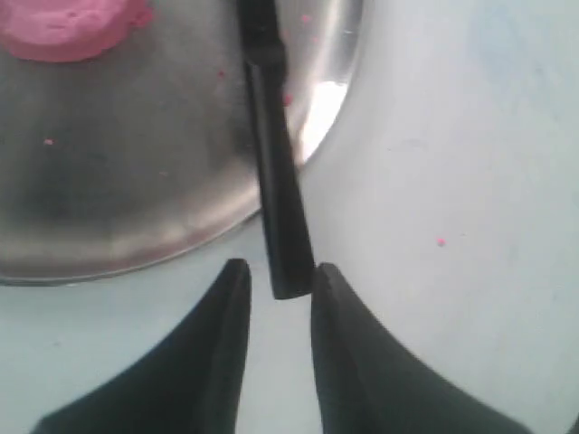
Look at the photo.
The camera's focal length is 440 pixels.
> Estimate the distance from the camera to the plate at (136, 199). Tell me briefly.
Around 208 millimetres.
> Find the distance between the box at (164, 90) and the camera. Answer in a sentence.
This photo doesn't show any box.
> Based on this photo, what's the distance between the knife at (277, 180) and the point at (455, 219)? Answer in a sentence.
I'd say 156 millimetres.
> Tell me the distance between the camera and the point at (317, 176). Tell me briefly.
About 254 millimetres.
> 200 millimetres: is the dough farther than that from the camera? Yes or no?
No
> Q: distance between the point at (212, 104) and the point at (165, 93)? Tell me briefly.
~23 millimetres
